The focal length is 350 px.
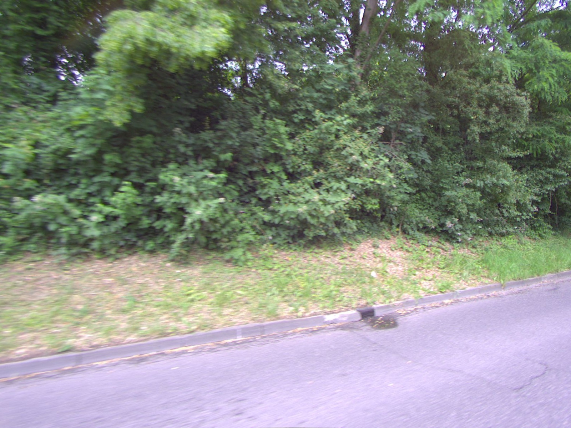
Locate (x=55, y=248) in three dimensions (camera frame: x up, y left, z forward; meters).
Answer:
(-0.49, 3.39, 5.31)

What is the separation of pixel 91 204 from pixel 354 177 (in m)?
5.23

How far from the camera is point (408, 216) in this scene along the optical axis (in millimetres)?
9591

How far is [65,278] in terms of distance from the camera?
4.84m

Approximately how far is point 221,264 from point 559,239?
47.6 feet

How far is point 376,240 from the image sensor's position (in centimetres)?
860

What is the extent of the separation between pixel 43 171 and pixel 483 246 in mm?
10300

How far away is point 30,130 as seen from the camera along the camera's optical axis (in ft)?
16.5

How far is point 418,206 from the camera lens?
10.1 meters

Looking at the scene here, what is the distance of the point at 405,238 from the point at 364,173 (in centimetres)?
236

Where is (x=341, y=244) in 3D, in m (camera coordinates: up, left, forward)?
(-0.67, -1.27, 7.88)

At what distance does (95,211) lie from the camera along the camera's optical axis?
17.2 ft

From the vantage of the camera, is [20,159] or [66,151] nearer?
[20,159]

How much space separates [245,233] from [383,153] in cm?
450

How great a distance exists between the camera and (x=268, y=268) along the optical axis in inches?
242

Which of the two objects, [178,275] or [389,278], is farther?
[389,278]

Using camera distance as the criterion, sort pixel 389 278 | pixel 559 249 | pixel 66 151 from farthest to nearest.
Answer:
1. pixel 559 249
2. pixel 389 278
3. pixel 66 151

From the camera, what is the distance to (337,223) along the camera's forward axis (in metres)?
8.39

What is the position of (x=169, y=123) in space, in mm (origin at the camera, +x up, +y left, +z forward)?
(1440, 1931, 5935)

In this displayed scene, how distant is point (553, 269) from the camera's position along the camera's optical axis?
9.43 meters

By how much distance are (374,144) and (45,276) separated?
665 cm

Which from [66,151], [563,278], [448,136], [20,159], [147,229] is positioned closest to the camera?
[20,159]

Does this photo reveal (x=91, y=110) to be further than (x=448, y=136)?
No
